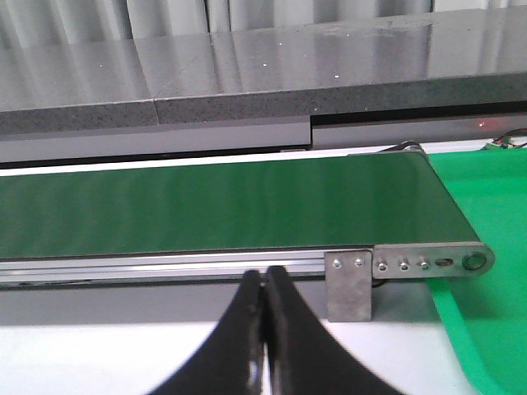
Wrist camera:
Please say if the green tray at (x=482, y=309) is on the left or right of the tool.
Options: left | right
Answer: right
